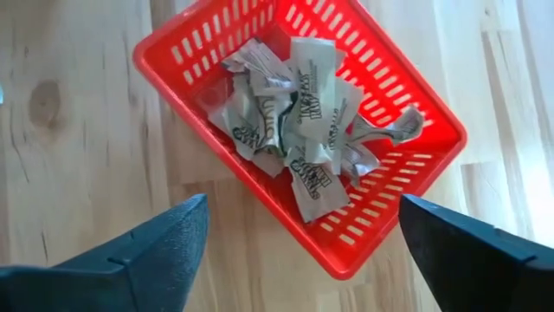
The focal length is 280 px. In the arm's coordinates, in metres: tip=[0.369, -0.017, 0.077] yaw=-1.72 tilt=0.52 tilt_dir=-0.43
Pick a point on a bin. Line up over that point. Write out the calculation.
Bin: at (302, 130)
Where the gripper would land: (277, 201)
Gap right in the image ≈ 0.012 m
Gap up in the image ≈ 0.043 m
Image right, in the arm's axes = (cos(yaw), sin(yaw)) = (cos(-1.72), sin(-1.72)) = (-0.149, -0.989)
Image up, in the arm's axes = (-sin(yaw), cos(yaw)) = (0.989, -0.149)
Move = gap right · image right + gap up · image up = 0.012 · (-0.149, -0.989) + 0.043 · (0.989, -0.149) = (0.041, -0.018) m
Goal = tip + move = (0.369, -0.017) + (0.041, -0.018) = (0.410, -0.035) m
Distance to move = √(0.041² + (-0.018)²) = 0.045 m
Lined up to begin with (within 0.02 m)? 0.045 ≥ 0.02, so no
